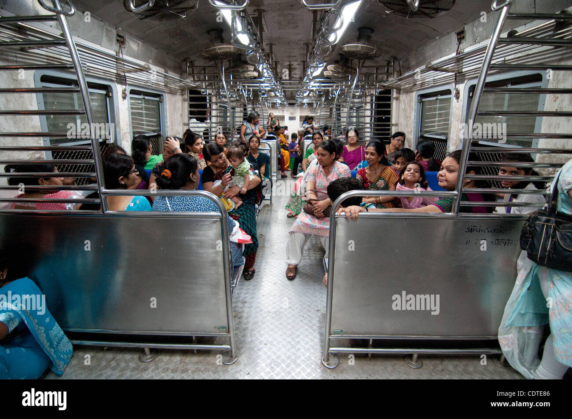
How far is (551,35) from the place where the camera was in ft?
8.13

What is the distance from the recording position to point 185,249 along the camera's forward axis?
1.95m

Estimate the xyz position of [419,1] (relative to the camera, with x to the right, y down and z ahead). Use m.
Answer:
(1.32, -2.04, 3.07)

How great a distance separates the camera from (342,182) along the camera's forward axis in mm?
2668

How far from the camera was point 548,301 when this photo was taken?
1.69 meters

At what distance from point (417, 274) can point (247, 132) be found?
251 inches

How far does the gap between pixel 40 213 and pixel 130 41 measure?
12.8ft

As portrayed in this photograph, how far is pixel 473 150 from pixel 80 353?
2867 mm

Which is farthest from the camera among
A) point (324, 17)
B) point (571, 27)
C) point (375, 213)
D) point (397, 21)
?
point (397, 21)

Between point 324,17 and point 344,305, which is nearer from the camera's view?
point 344,305

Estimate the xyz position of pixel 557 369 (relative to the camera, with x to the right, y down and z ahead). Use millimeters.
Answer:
(1549, 911, 1780)

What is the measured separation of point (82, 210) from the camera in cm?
195

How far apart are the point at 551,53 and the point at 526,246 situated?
2.14 meters

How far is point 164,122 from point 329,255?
5.48 meters

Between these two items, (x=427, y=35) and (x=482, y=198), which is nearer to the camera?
(x=482, y=198)

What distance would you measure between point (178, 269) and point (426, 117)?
570 centimetres

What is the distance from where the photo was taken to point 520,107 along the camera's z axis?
11.4 ft

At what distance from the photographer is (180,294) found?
6.64 ft

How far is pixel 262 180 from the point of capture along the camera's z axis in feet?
16.7

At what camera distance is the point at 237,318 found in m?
2.64

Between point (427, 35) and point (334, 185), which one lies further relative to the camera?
point (427, 35)

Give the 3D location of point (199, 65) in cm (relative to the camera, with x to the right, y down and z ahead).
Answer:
(-202, -339, 734)

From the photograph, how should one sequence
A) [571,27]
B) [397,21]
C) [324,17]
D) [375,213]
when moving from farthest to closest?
[397,21] > [324,17] > [571,27] > [375,213]
